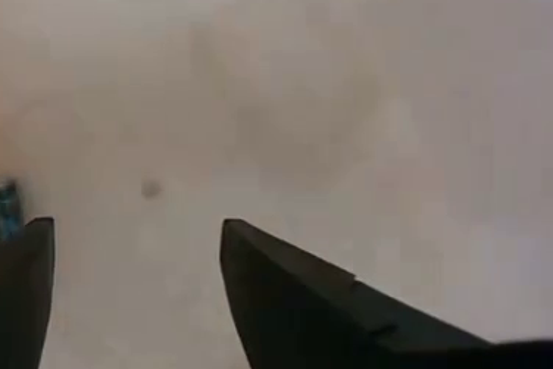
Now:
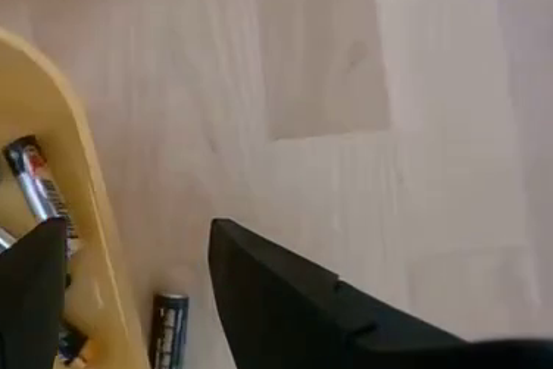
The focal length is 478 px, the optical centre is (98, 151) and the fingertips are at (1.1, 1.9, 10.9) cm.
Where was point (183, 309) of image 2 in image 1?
[9, 195]
